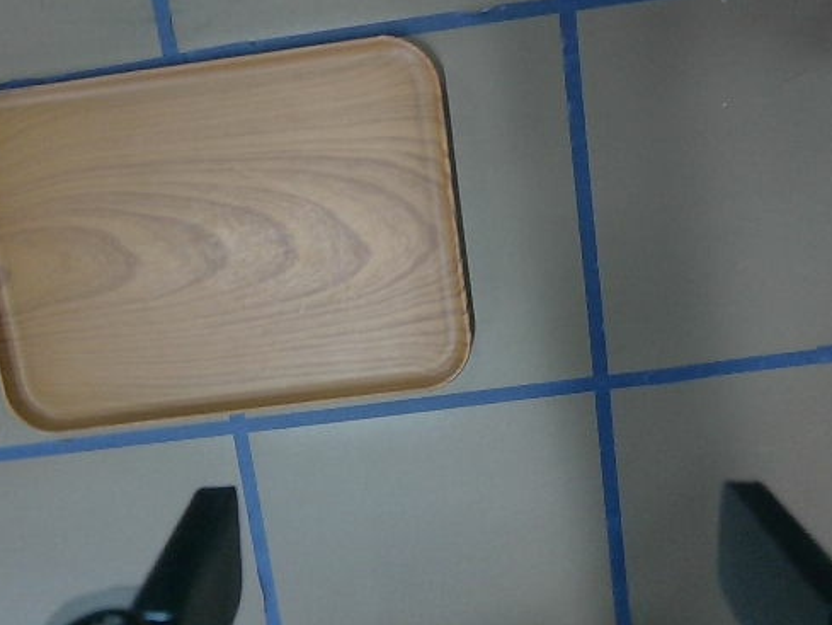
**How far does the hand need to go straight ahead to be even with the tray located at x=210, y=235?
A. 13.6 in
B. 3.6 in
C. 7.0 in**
A

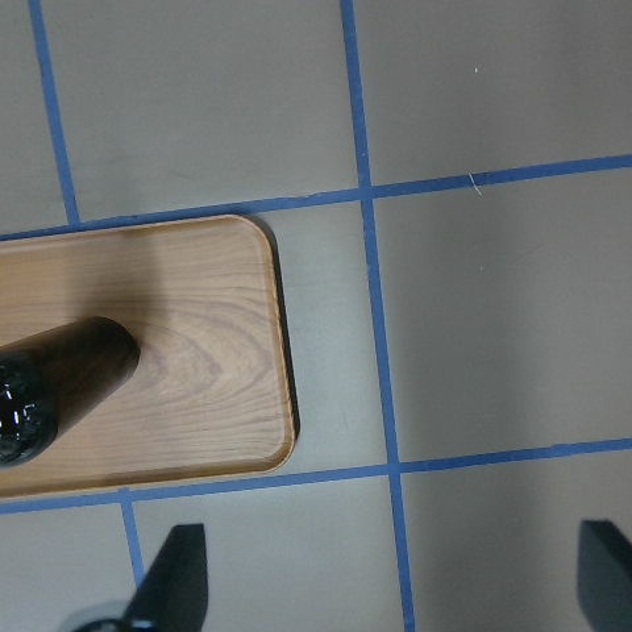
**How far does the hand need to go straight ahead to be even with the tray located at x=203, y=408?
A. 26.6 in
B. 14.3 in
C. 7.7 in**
B

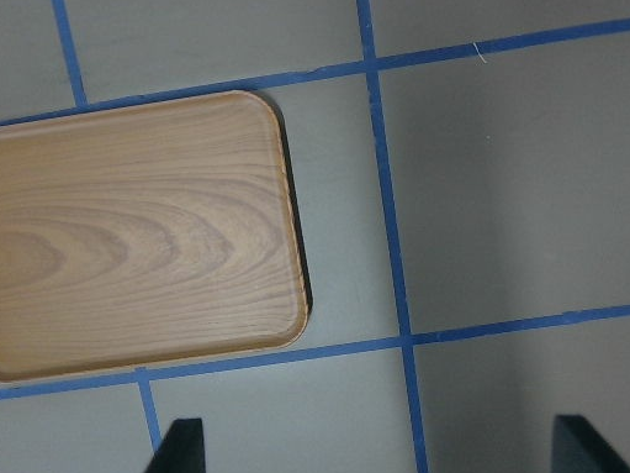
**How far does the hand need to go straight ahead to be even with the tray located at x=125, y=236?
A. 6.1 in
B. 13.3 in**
B

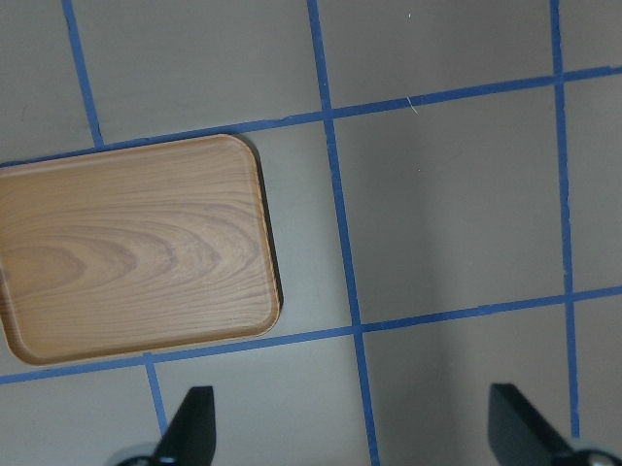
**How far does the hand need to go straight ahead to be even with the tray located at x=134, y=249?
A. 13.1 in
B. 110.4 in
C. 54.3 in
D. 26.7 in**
A

